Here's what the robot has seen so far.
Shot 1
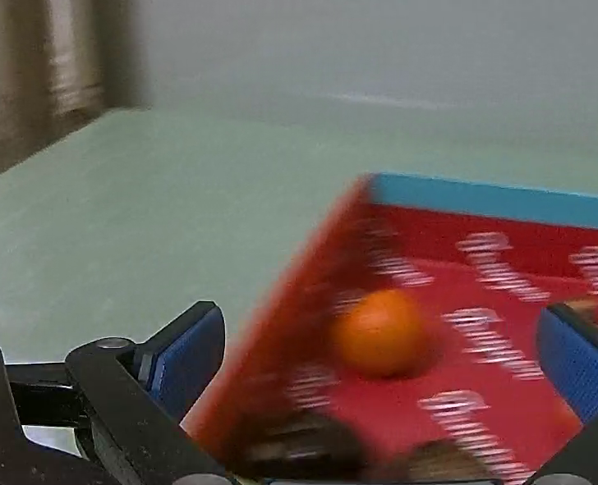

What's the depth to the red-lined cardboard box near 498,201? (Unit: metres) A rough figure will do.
I'd estimate 0.34 metres.
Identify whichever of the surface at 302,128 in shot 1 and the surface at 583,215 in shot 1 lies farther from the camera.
The surface at 302,128 in shot 1 is the more distant one.
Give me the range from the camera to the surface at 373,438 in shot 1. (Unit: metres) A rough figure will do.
The surface at 373,438 in shot 1 sits about 0.25 metres away.
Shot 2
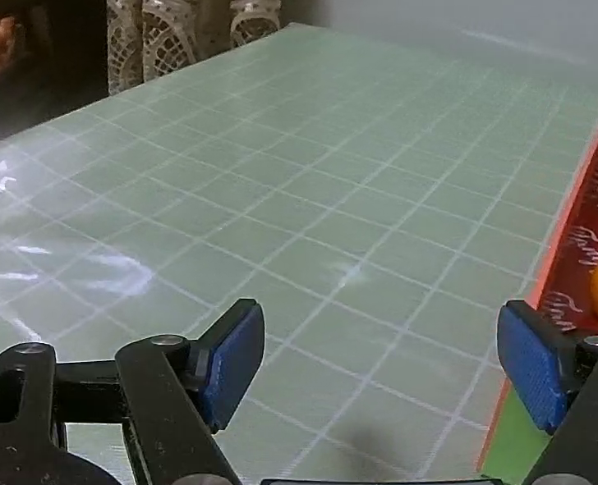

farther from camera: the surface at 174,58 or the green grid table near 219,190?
It's the surface at 174,58.
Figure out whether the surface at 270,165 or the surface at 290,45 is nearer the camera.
The surface at 270,165 is nearer.
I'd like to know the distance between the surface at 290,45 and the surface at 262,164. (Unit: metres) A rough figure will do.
They're about 0.27 metres apart.
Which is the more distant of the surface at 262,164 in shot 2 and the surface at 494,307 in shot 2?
The surface at 262,164 in shot 2 is more distant.
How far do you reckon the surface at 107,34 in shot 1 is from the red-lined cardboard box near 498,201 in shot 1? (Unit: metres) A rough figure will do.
Straight line: 0.58 metres.
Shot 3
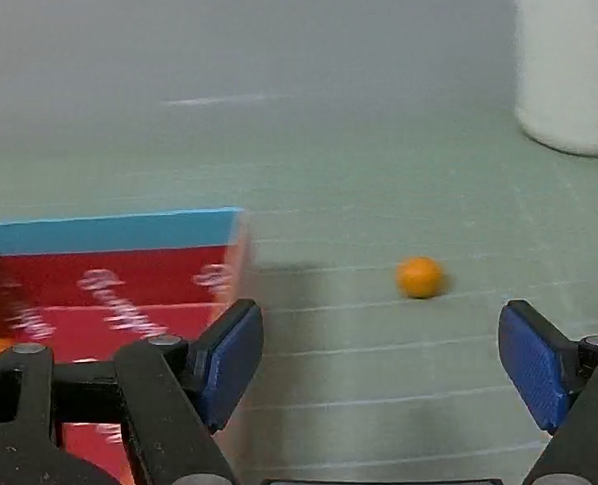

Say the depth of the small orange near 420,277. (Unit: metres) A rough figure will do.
The camera is 0.31 metres from the small orange near 420,277.
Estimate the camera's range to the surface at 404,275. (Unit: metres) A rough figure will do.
I'd say 0.31 metres.
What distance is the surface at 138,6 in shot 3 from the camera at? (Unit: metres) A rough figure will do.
I'd say 0.51 metres.
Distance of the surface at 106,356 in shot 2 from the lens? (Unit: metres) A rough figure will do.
0.23 metres or so.
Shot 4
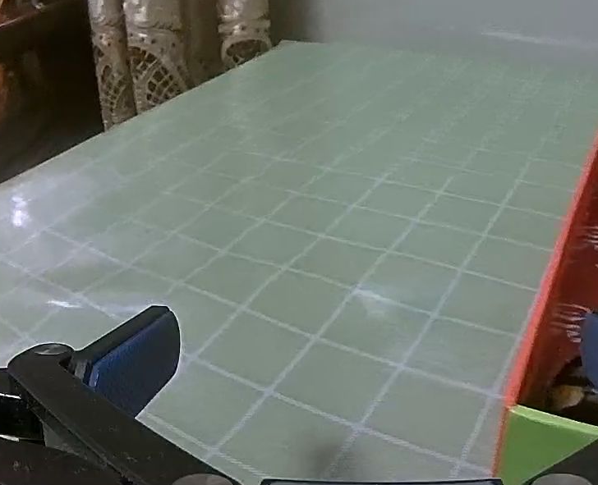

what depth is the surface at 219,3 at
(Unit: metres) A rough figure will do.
Roughly 0.67 metres from the viewpoint.
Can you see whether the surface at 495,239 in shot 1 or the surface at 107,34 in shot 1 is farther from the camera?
I'd go with the surface at 107,34 in shot 1.
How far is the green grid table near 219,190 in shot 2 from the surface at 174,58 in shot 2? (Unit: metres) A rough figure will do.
That's roughly 0.39 metres.
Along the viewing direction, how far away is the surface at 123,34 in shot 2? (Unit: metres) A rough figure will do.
0.68 metres or so.
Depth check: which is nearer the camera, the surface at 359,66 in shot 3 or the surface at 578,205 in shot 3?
The nearer one is the surface at 578,205 in shot 3.
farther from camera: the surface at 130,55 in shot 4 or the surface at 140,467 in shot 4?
The surface at 130,55 in shot 4, it's more distant.
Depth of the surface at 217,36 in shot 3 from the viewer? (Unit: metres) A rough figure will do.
Roughly 0.52 metres from the viewpoint.
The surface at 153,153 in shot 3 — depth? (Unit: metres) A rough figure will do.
About 0.53 metres.
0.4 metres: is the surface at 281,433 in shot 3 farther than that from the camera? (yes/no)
no
